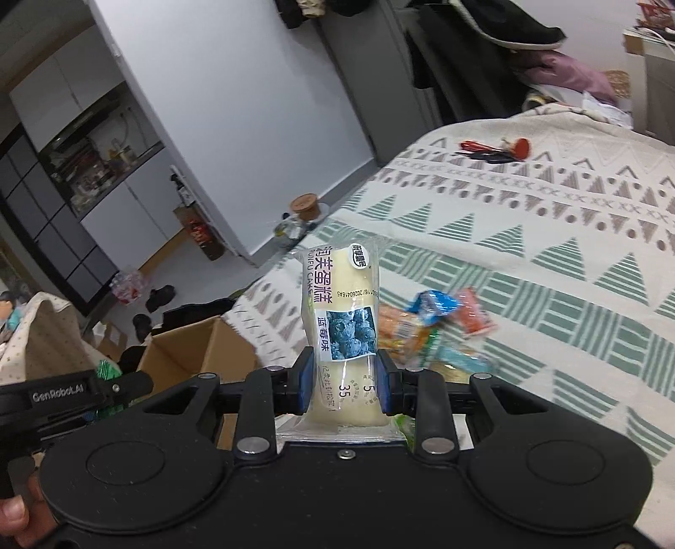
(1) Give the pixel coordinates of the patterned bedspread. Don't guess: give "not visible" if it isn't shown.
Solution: <549, 237>
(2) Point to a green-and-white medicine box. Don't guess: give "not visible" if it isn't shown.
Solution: not visible
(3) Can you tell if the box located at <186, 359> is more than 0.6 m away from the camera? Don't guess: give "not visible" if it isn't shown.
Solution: No
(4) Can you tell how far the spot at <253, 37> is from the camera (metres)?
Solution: 1.11
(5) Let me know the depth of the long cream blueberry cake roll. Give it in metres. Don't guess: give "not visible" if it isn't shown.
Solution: 0.13
